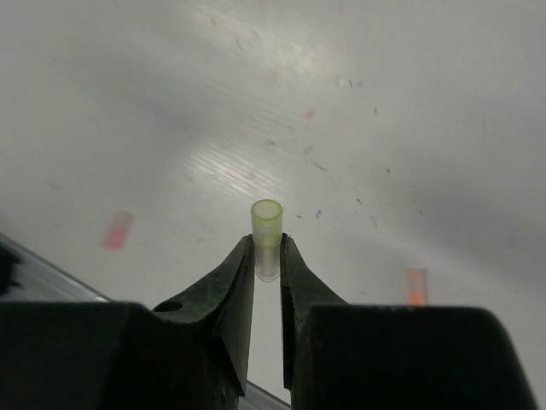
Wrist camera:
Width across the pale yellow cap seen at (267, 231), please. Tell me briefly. The real-world width of the pale yellow cap seen at (267, 231) is close to 0.012 m.
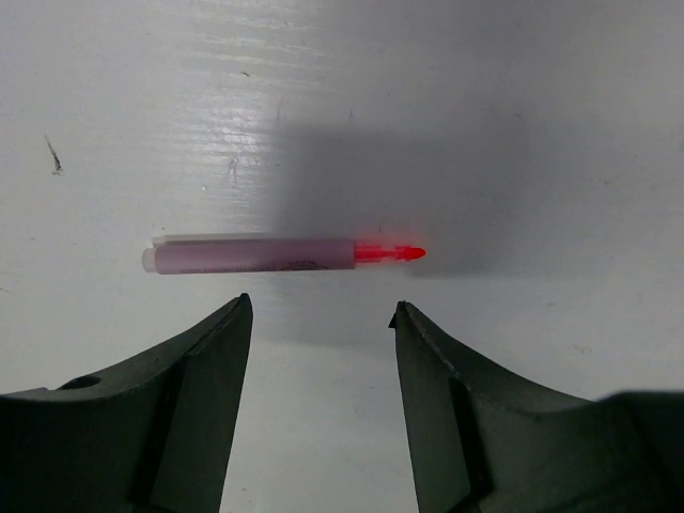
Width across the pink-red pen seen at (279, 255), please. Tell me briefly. The real-world width of the pink-red pen seen at (279, 255) is close to 0.012 m.
